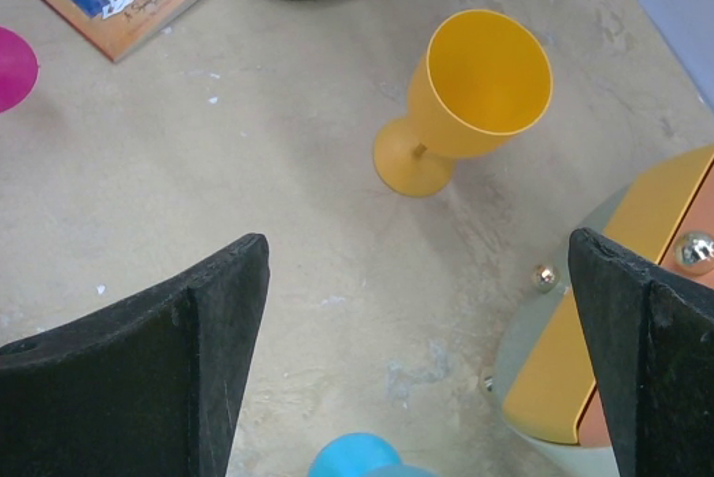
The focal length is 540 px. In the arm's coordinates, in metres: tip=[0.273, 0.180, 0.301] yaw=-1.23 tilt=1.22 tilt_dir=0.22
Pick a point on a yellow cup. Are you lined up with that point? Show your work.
Yellow cup: at (482, 81)
Where the gripper would land if lowered vertically: (304, 310)
Offset right in the picture ≈ 0.104 m
Offset up in the picture ≈ 0.152 m
Picture right, in the arm's axes = (cos(yaw), sin(yaw)) = (cos(-1.23), sin(-1.23)) = (0.334, -0.942)
Picture up, in the arm's axes = (-sin(yaw), cos(yaw)) = (0.942, 0.334)
Move = offset right × picture right + offset up × picture up = 0.104 × (0.334, -0.942) + 0.152 × (0.942, 0.334) = (0.178, -0.047) m
New position = tip + move = (0.273, 0.180) + (0.178, -0.047) = (0.451, 0.133) m
Distance to move = √(0.178² + (-0.047)²) = 0.184 m
Lined up (within 0.02 m)? 0.184 ≥ 0.02, so no
